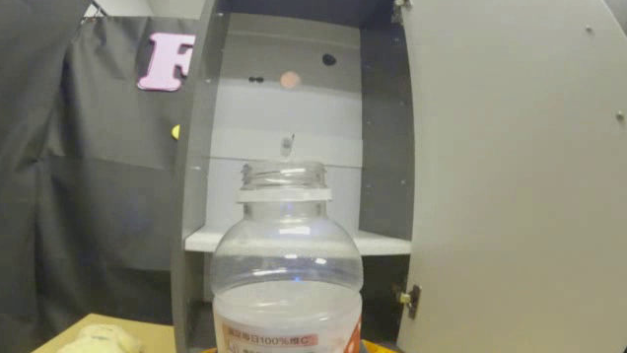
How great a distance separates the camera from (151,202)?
942mm

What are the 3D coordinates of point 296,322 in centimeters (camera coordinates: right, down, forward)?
(-0.5, 5.5, 9.5)

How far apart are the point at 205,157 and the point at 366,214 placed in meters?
0.376

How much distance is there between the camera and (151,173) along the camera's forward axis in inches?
37.85

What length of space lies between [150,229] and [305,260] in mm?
989

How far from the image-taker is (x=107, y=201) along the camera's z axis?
88.8cm

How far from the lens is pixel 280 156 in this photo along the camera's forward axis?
0.726 meters

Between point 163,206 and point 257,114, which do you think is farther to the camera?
point 163,206

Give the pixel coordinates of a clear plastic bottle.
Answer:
(287, 322)

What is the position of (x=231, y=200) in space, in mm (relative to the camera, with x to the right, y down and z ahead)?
(-185, 62, 690)

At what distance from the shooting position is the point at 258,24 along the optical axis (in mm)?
742

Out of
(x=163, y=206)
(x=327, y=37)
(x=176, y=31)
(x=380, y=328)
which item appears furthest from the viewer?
(x=176, y=31)

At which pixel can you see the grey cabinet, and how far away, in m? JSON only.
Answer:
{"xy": [290, 120], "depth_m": 0.740}

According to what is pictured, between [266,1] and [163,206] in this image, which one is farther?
[163,206]

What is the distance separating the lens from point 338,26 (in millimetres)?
801

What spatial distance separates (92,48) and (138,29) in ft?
0.819

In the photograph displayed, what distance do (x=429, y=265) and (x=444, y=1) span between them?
1.501 feet

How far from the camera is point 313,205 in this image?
0.118 meters

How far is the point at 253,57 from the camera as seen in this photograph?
2.395ft
